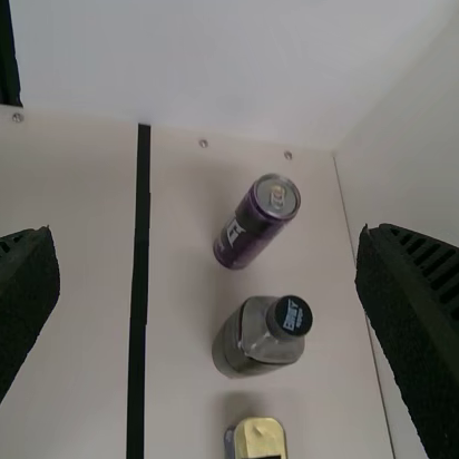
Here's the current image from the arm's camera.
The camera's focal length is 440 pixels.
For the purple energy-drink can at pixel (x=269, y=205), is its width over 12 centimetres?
No.

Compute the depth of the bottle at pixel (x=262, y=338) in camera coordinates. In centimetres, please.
40.8 centimetres.

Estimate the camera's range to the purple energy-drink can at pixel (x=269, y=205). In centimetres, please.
46.1 centimetres.

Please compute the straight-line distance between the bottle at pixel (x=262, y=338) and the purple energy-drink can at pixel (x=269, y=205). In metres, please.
0.135 metres.

